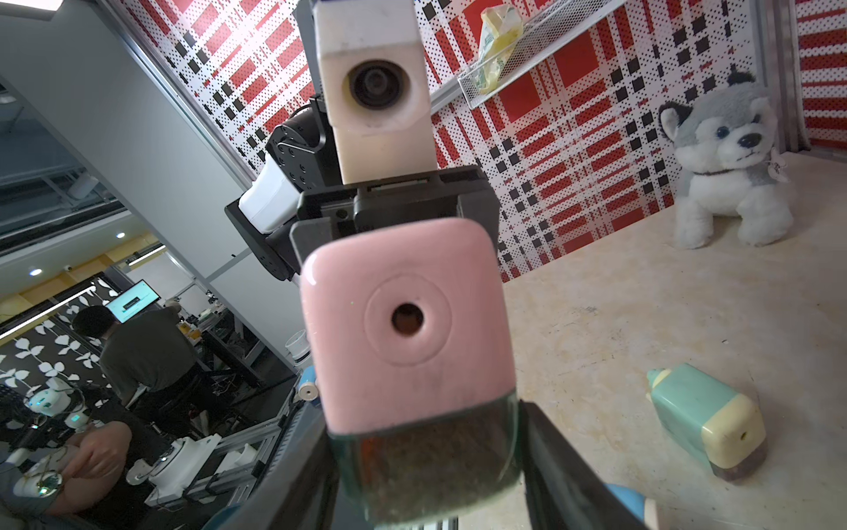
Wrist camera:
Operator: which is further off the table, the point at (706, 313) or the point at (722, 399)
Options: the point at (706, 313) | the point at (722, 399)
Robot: the point at (722, 399)
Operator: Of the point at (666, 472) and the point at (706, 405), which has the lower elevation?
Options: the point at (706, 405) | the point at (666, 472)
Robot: the point at (666, 472)
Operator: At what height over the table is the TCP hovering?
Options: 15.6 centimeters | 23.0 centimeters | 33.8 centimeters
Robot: 33.8 centimeters
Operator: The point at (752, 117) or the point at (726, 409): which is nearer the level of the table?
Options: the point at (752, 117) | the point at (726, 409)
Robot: the point at (726, 409)
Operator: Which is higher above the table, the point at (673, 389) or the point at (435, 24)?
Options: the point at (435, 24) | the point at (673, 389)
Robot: the point at (435, 24)
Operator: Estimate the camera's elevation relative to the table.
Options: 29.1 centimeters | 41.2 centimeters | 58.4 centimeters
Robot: 41.2 centimeters
